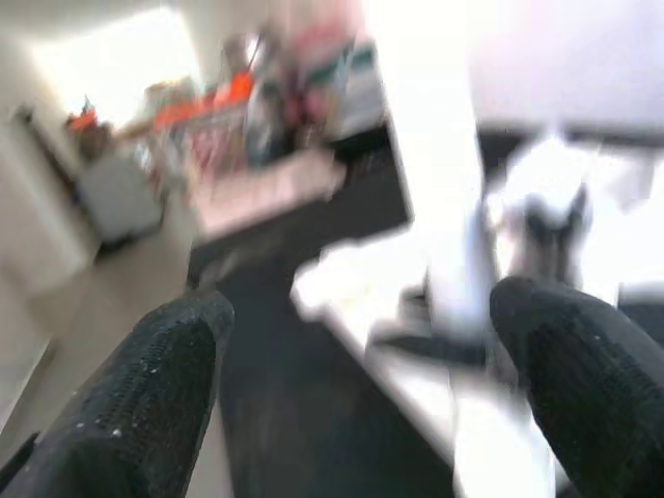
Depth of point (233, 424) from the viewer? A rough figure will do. 425mm
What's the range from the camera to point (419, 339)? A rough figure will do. 233mm
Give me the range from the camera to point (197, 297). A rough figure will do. 92mm
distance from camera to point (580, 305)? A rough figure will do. 75mm
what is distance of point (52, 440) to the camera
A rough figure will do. 57mm
